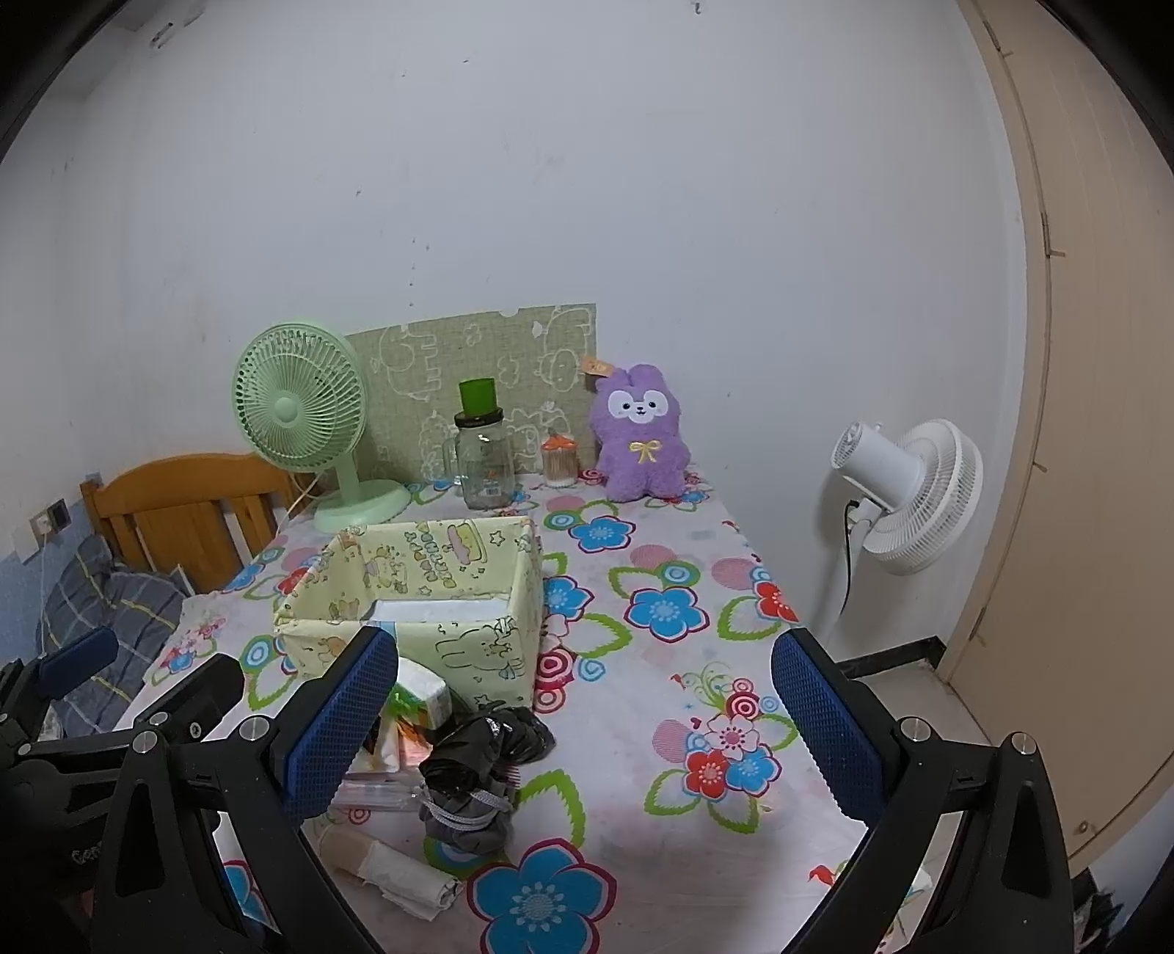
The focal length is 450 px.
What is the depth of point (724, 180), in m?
0.59
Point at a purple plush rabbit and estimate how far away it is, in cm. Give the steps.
Position in the image: (633, 412)
Opposite edges: (599, 440), (678, 427)
Size in the image = sqrt((678 - 599)^2 + (440 - 427)^2) = 80 px
Real size ≈ 12.1 cm
Depth = focal length * real size / size in the image = 450 * 12.1 / 80 = 68.1 cm
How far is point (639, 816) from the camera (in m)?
0.24
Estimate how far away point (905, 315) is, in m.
0.68
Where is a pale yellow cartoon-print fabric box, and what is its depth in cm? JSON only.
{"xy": [491, 558], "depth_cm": 42.6}
